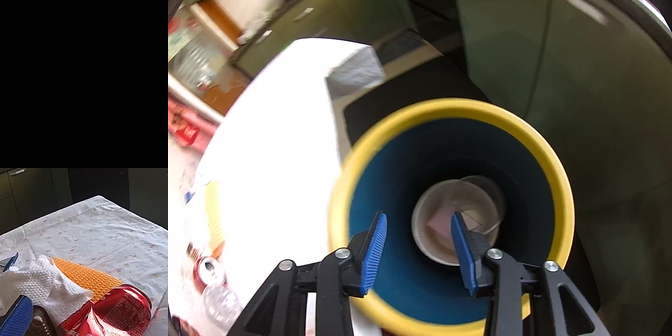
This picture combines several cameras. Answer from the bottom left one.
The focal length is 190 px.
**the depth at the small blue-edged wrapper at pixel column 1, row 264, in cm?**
29.6

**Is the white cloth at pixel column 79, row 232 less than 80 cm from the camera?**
yep

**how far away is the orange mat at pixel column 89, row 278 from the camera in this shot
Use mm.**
304

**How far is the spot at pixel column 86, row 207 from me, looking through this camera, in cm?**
54.7

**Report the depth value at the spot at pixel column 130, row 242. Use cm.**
40.7

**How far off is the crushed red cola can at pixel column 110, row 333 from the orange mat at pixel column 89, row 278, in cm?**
12.4

